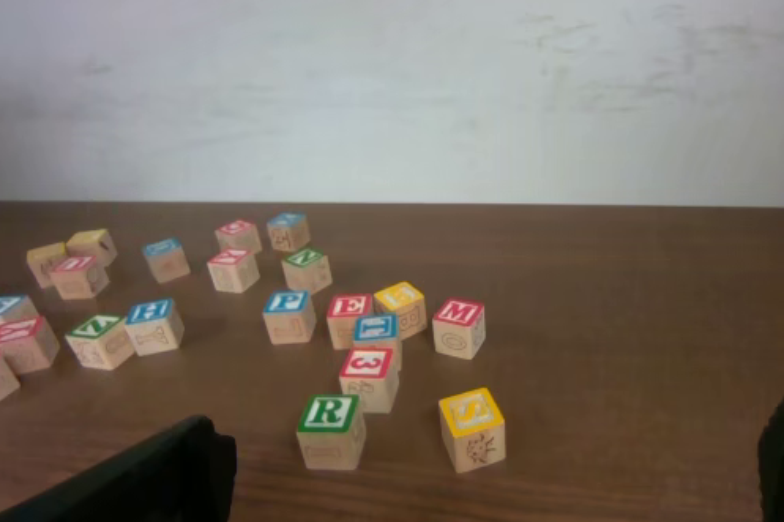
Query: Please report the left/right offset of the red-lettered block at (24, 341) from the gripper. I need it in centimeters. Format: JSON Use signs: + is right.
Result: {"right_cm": -33.6}
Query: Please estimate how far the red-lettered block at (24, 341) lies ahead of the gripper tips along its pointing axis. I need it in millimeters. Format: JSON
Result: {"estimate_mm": 246}
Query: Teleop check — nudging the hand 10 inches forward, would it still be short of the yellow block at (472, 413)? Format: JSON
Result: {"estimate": false}
